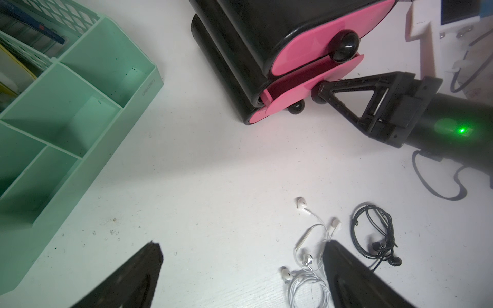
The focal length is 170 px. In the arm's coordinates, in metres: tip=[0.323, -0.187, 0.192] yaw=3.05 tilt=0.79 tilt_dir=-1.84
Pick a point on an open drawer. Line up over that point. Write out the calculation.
Open drawer: at (301, 85)
Going straight down, the gripper lands at: (222, 224)
Gap right in the image ≈ 0.088 m
Gap up in the image ≈ 0.163 m
Image right, in the arm's axes = (cos(yaw), sin(yaw)) = (cos(3.05), sin(3.05)) = (-0.996, 0.091)
Image up, in the arm's axes = (-sin(yaw), cos(yaw)) = (-0.091, -0.996)
Move = gap right × image right + gap up × image up = 0.088 × (-0.996, 0.091) + 0.163 × (-0.091, -0.996) = (-0.102, -0.154) m
Goal = tip + move = (0.323, -0.187) + (-0.102, -0.154) = (0.221, -0.341) m
Distance to move = √((-0.102)² + (-0.154)²) = 0.185 m
Lined up before the move (within 0.02 m)? 0.185 ≥ 0.02, so no
